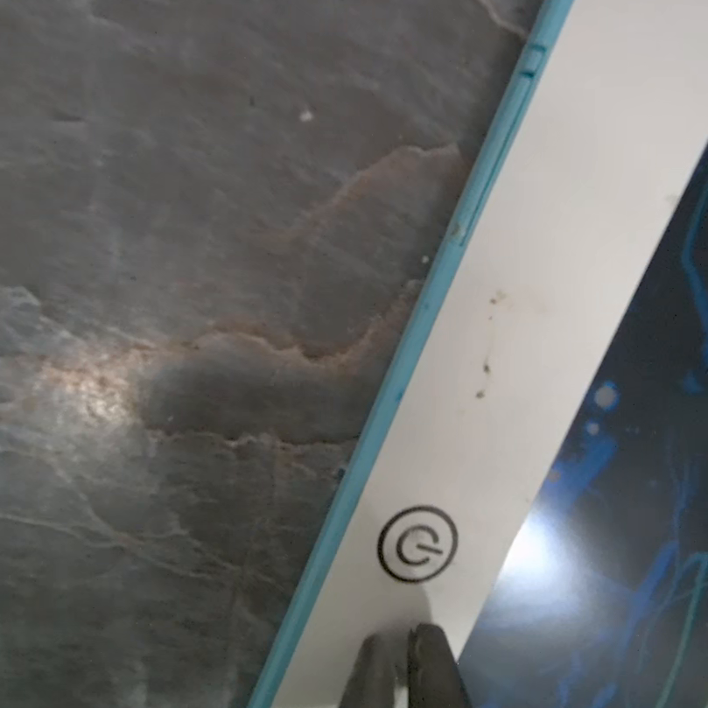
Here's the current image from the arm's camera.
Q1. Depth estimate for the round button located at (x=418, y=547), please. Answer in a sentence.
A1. The photo places the round button located at (x=418, y=547) at a depth of 9.4 centimetres.

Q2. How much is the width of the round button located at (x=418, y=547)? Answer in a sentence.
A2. A grasp on the round button located at (x=418, y=547) requires a jaw opening of about 1.3 centimetres.

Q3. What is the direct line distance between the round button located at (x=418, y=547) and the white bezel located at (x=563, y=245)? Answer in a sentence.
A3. The round button located at (x=418, y=547) and the white bezel located at (x=563, y=245) are 4.9 centimetres apart.

